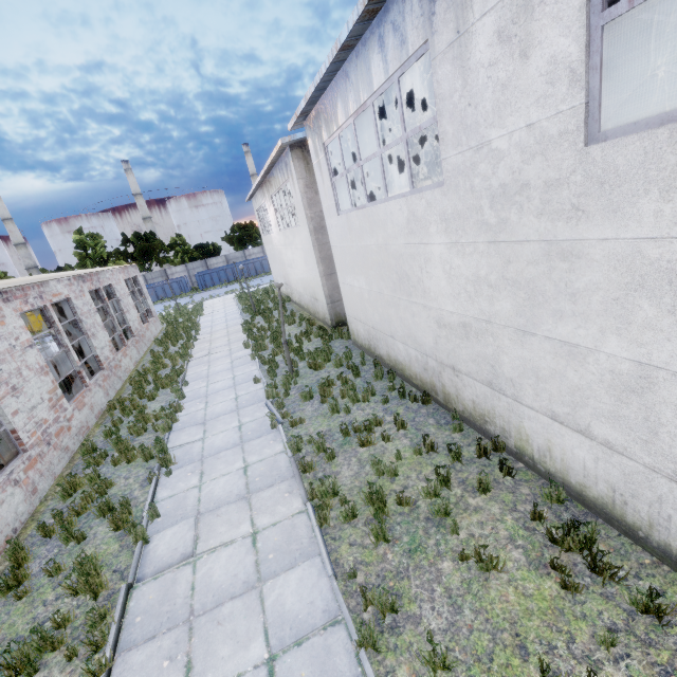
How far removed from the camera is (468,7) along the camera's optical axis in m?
4.33

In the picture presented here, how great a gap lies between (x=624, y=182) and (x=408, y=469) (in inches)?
213

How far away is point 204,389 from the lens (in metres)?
12.7

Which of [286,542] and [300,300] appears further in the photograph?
[300,300]

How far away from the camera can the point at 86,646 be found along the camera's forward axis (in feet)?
15.6

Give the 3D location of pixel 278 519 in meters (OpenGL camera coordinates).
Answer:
(-1.08, -3.28, -6.11)

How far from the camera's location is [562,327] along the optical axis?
448 centimetres

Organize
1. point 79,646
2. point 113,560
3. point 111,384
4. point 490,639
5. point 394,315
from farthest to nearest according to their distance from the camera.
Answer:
point 111,384 → point 394,315 → point 113,560 → point 79,646 → point 490,639

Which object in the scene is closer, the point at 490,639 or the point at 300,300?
the point at 490,639

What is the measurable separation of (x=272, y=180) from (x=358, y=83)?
1217cm

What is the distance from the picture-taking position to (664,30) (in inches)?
460

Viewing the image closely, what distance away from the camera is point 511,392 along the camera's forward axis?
228 inches

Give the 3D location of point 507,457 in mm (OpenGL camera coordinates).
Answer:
(3148, -2221, -6316)

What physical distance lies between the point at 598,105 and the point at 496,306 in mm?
2770

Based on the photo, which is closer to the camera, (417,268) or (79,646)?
(79,646)

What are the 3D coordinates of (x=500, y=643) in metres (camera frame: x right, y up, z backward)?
(1.82, -3.41, -3.79)

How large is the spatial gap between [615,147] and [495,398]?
4.17 metres

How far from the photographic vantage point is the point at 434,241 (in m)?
6.52

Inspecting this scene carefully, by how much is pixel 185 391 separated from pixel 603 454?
1255 centimetres

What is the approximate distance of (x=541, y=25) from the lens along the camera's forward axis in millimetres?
3602

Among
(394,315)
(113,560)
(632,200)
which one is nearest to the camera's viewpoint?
(632,200)

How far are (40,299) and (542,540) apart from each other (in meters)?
14.7

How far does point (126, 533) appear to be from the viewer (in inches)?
256
